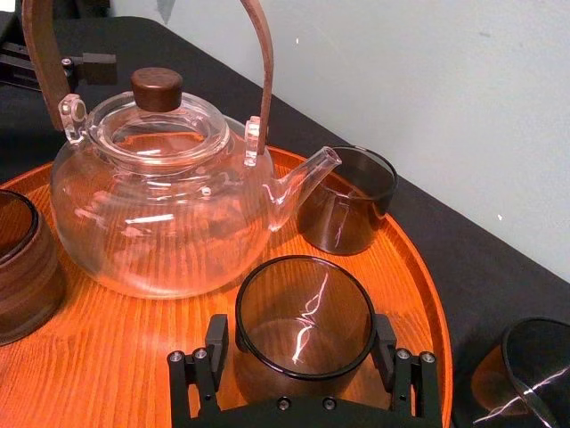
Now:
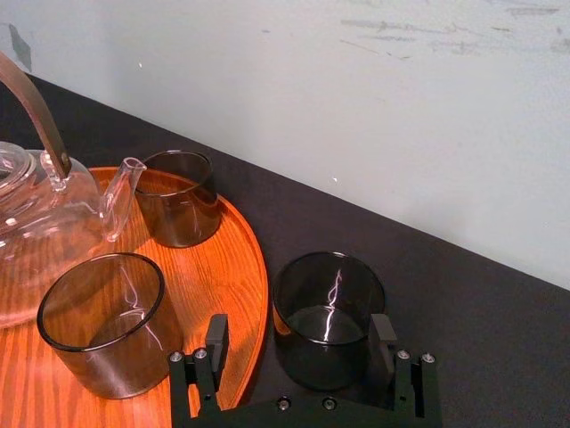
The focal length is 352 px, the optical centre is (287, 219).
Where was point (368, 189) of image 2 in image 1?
[545, 240]
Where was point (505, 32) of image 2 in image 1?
out of view
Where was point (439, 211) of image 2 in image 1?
out of view
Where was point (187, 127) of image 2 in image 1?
[328, 117]
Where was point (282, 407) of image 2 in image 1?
on the gripper
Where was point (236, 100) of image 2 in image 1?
[406, 102]
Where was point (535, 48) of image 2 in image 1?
out of view
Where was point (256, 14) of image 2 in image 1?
[480, 13]
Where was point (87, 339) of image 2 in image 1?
hidden
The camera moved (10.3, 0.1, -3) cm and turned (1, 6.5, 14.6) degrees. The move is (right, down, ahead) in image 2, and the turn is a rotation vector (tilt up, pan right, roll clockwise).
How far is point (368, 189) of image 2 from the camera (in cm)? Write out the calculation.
In image 1: (545, 240)
Lens distortion: small
Without the rotation = (545, 240) rotated by (-1, -6.5, -14.6) degrees = (486, 188)
Shift in x = 486 - 368 = 118 px
Pixels from centre = 486 - 287 = 199 px
Depth = (focal length * move right - pixels from centre * move ahead) / shift = (352 * 10.3 - 199 * (-3)) / 118 = (3625.6 - (-597)) / 118 = 4222.6 / 118 = 35.8 cm
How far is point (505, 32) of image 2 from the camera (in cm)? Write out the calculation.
In image 1: out of view, so can't triangulate
Estimated depth ~ 22.3 cm
